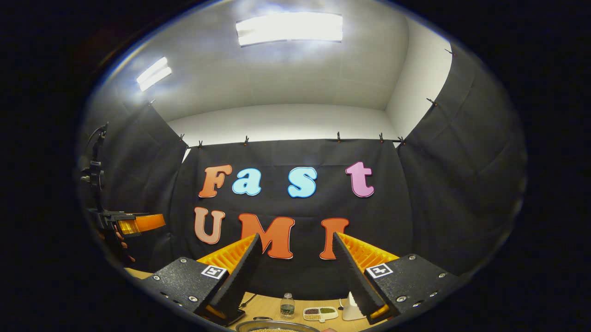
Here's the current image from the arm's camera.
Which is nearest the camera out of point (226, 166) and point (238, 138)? Point (226, 166)
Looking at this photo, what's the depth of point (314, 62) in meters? 1.54 m
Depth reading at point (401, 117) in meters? 1.67 m
